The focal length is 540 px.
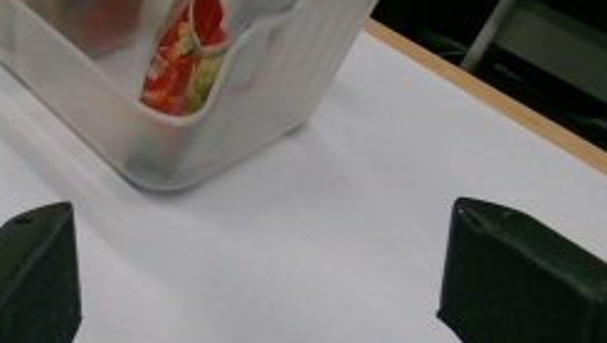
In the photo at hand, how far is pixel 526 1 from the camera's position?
1.601 m

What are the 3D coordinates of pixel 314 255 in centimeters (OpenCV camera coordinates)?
(0.4, 3.8, 24.4)

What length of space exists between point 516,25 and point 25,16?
63.49 inches

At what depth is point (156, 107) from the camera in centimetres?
22.7

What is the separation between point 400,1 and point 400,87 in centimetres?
154.1

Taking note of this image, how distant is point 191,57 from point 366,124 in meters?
0.152

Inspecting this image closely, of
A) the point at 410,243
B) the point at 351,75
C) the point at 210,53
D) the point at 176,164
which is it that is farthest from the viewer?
the point at 351,75

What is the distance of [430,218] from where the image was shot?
29.2 cm

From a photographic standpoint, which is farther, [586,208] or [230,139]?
[586,208]

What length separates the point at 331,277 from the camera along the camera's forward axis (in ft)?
0.782

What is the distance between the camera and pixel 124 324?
18.7 centimetres

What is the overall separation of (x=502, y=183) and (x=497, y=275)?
26.2cm

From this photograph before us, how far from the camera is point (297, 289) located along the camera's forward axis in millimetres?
227

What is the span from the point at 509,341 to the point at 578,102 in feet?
6.922

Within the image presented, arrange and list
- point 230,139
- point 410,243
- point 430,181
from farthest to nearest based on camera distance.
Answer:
1. point 430,181
2. point 410,243
3. point 230,139

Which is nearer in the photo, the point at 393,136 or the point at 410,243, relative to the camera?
the point at 410,243

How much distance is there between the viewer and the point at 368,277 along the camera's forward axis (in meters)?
0.246

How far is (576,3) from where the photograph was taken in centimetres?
161.5

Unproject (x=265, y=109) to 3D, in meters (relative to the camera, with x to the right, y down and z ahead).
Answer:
(-0.018, -0.028, 0.248)

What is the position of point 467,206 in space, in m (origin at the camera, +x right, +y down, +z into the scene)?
(0.028, 0.006, 0.099)

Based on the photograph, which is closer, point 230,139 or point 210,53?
point 210,53

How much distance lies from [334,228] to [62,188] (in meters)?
0.127

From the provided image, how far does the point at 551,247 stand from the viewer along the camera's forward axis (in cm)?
8.5
